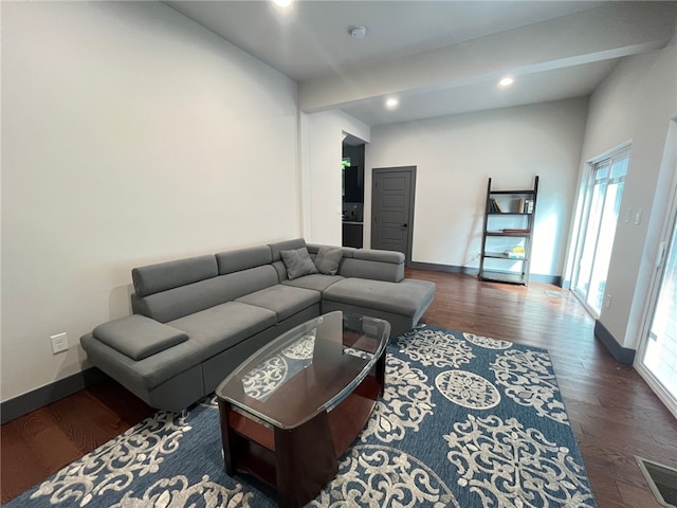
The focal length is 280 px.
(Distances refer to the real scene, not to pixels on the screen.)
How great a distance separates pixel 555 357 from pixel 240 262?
3.10 m

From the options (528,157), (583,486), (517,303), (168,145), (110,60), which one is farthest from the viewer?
(528,157)

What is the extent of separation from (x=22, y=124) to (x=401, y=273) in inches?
129

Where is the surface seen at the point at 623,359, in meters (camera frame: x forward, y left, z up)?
(2.39, -2.44, -0.90)

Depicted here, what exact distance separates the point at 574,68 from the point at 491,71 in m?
1.43

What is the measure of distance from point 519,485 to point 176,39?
3901mm

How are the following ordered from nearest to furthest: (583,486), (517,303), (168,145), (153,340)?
1. (583,486)
2. (153,340)
3. (168,145)
4. (517,303)

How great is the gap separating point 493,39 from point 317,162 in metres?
2.56

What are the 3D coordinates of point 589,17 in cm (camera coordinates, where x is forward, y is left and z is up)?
(229, -206, 194)

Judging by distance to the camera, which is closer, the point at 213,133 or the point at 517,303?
the point at 213,133

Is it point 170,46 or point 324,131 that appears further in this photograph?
point 324,131

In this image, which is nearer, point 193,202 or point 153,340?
point 153,340

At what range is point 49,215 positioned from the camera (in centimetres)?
183

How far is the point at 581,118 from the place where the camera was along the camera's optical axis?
169 inches

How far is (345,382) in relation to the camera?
5.25 feet

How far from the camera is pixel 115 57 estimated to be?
2.07m

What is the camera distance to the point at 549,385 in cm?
208

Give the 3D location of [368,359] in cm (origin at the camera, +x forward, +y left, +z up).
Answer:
(183, -20, -69)

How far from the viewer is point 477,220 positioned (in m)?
5.17

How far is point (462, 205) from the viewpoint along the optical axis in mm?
5246

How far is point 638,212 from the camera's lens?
2441mm

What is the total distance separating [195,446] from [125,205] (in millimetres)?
1817

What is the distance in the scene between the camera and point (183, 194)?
2619 mm
